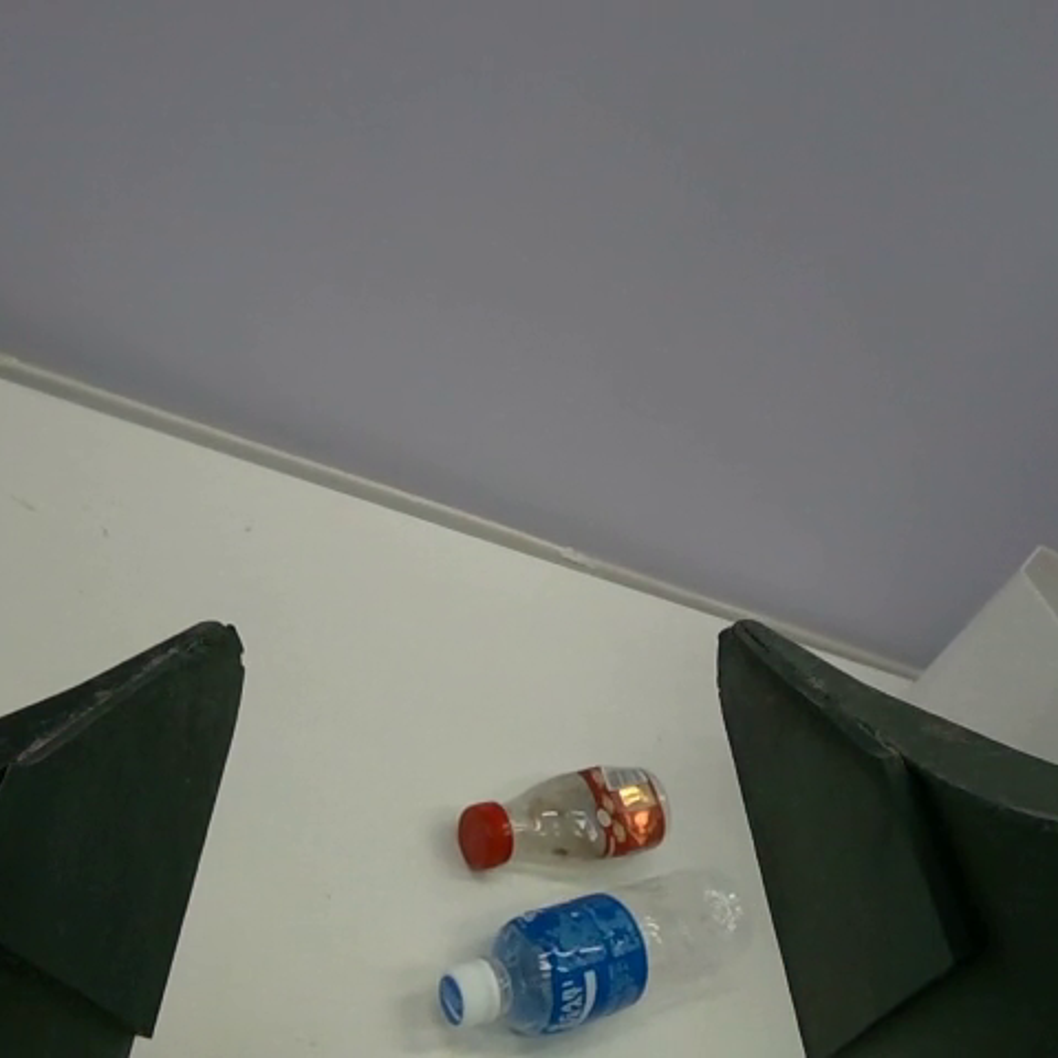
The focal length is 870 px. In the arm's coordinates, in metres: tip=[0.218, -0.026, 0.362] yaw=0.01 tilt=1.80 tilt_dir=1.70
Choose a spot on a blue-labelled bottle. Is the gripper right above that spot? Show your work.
Blue-labelled bottle: pixel (567, 964)
Where the gripper would land: below the picture
Error right in the picture ~ 0.186 m
Error up in the picture ~ 0.125 m
Picture right, in the arm's axes = (cos(yaw), sin(yaw)) = (cos(0.01), sin(0.01)) = (1.000, 0.010)
Picture up, in the arm's axes = (-sin(yaw), cos(yaw)) = (-0.010, 1.000)
Move = error right * picture right + error up * picture up = 0.186 * (1.000, 0.010) + 0.125 * (-0.010, 1.000) = (0.185, 0.127) m
Target = tip + move = (0.218, -0.026) + (0.185, 0.127) = (0.403, 0.101) m
Distance to move = sqrt(0.185**2 + 0.127**2) = 0.224 m
Lined up (within 0.02 m)? 0.224 >= 0.02, so no
